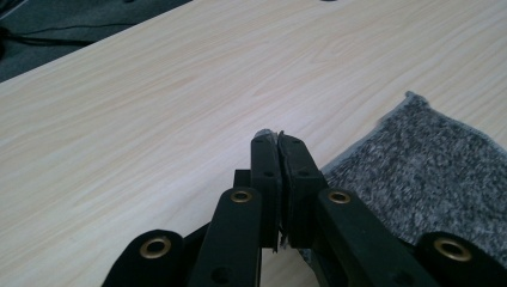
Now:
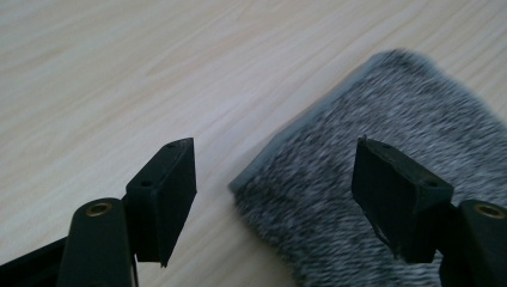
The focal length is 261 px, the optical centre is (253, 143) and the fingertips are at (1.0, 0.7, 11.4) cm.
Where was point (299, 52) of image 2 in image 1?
[356, 85]
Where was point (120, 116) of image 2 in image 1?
[237, 122]
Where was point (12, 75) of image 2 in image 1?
[163, 93]
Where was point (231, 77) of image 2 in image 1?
[310, 100]
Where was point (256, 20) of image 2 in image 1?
[325, 62]
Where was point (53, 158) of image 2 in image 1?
[196, 146]
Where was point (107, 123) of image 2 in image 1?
[229, 126]
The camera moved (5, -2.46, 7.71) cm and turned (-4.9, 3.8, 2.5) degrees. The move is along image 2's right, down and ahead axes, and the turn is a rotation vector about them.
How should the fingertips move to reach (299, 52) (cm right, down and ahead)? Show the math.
Match in image 1: (356, 85)
Lens distortion: small
With the camera's turn undone = (356, 85) rotated by (4.9, -3.8, -2.5) degrees = (336, 59)
Disparity in x = 336 - 299 = 37 px
Pixels from centre = 336 - 253 = 83 px
Depth = (focal length * move right - pixels from centre * move ahead) / disparity = (261 * 5 - 83 * 7.71) / 37 = (1305 - 639.93) / 37 = 665.07 / 37 = 18.0 cm
Right of the camera = (x - centre x) * depth / focal length = (299 - 253) * 18.0 / 261 = 3.2 cm
Down from the camera = (y - centre y) * depth / focal length = (52 - 143) * 18.0 / 261 = -6.3 cm
Offset = (right, down, depth) - fingertips = (3.2, -6.3, 18.0) - (1.0, 0.7, 11.4) = (2.2, -7.0, 6.6) cm
Between the fingers? no
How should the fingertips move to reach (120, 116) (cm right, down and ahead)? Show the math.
Match in image 1: (237, 122)
Lens distortion: small
With the camera's turn undone = (237, 122) rotated by (4.9, -3.8, -2.5) degrees = (218, 100)
Disparity in x = 218 - 120 = 98 px
Pixels from centre = 218 - 253 = -35 px
Depth = (focal length * move right - pixels from centre * move ahead) / disparity = (261 * 5 - (-35) * 7.71) / 98 = (1305 - (-269.85)) / 98 = 1574.85 / 98 = 16.1 cm
Right of the camera: about -8.4 cm
Down from the camera: about -1.7 cm
Offset = (right, down, depth) - fingertips = (-8.4, -1.7, 16.1) - (1.0, 0.7, 11.4) = (-9.4, -2.4, 4.7) cm
Between the fingers? no
